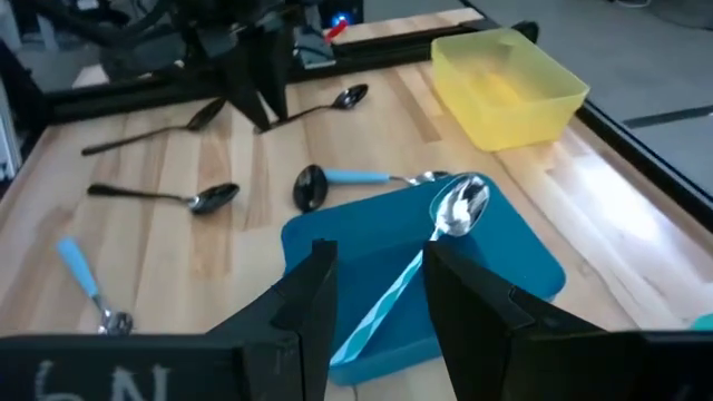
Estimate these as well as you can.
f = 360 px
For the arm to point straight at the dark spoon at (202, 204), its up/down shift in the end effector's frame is 3.4 inches down.
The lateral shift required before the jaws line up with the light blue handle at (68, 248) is 11.8 inches left.
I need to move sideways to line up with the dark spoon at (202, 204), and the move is 6.9 inches left.
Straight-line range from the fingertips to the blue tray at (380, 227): 8.6 inches.
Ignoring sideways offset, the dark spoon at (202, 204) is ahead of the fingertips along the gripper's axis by 10.6 inches.
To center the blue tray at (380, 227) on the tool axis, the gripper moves 0.5 inches right and 3.3 inches down.
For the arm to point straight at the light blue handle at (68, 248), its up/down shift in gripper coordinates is 4.6 inches down.
